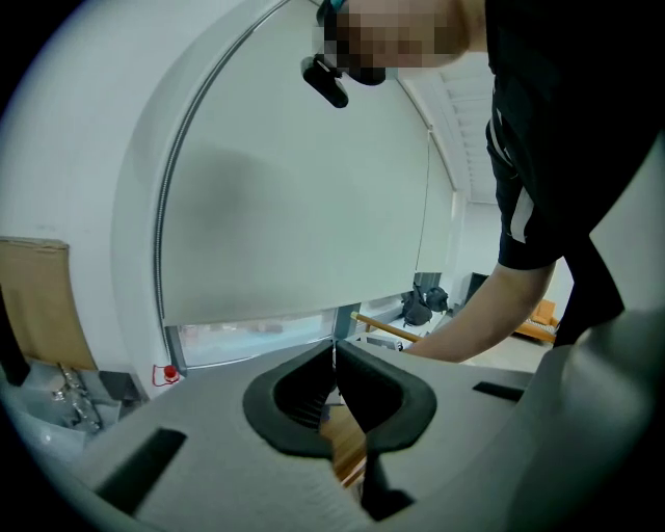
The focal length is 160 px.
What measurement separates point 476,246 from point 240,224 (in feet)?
13.085

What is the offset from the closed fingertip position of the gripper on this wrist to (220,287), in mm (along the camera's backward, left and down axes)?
(-304, 347, 15)

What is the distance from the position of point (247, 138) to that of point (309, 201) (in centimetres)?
29.9

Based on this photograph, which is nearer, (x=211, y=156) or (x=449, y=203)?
(x=211, y=156)

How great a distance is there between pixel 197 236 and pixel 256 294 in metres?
0.255

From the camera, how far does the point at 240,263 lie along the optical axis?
44.5 centimetres

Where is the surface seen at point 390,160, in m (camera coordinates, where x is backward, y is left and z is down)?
(-0.866, -0.367, -0.671)

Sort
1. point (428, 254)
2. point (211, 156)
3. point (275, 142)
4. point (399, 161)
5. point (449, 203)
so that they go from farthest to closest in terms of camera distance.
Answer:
1. point (449, 203)
2. point (428, 254)
3. point (399, 161)
4. point (275, 142)
5. point (211, 156)

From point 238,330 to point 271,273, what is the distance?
2.099ft

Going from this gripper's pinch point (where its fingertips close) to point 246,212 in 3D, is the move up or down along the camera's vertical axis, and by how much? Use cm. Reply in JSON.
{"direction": "up", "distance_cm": 21.3}

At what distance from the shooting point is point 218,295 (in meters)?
0.412

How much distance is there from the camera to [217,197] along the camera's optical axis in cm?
36.6

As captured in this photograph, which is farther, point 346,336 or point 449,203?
point 449,203

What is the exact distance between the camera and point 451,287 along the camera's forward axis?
2.602 meters

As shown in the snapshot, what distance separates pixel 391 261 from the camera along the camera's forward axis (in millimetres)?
1045

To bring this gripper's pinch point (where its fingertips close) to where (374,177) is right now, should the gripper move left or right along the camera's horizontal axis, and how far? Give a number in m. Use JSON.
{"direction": "right", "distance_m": 0.223}

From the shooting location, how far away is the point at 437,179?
1607 millimetres

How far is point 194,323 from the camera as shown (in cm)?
37.1

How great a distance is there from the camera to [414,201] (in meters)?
1.164

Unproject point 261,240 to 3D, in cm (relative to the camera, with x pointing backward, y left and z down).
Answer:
(-47.6, 23.0, -7.9)

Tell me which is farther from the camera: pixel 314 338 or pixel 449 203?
pixel 449 203

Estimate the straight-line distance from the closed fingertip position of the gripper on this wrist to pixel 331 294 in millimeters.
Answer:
621

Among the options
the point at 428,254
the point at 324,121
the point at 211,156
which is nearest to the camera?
the point at 211,156

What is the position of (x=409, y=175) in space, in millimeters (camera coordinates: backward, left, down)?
(-1068, -608, -711)

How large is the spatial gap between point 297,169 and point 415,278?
5.062 feet

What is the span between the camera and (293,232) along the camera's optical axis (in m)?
0.546

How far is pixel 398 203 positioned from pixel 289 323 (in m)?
1.149
